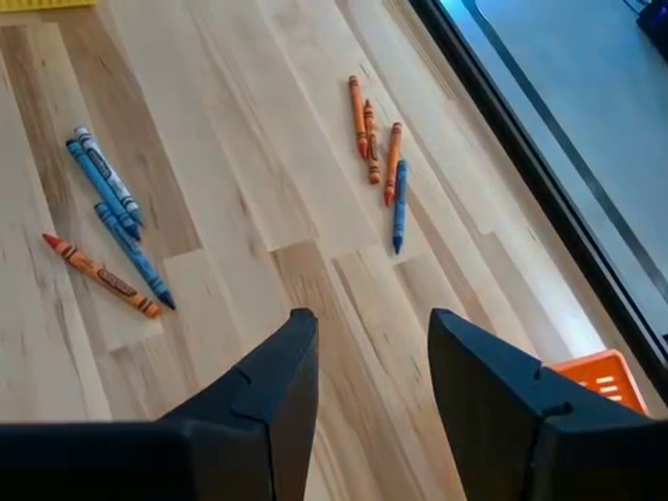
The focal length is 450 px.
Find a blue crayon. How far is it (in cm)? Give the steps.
Pixel: (130, 248)
Edges: (98, 205), (174, 308)
Size in the image = sqrt((174 - 98)^2 + (308 - 205)^2) = 128 px
Real size: about 9.1 cm
Distance from the camera = focal length * real size / size in the image = 450 * 9.1 / 128 = 32.0 cm
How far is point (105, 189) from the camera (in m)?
0.319
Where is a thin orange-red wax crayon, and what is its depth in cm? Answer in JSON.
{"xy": [395, 127], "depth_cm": 42.5}
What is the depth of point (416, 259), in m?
0.381
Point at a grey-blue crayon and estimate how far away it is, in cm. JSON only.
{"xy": [86, 139], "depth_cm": 33.1}
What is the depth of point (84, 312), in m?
0.289
